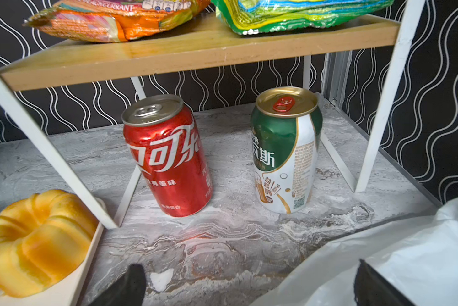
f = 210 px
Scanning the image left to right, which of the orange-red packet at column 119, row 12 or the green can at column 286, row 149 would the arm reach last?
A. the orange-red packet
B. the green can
B. the green can
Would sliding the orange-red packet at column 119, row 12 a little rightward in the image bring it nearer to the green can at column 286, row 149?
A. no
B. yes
B. yes
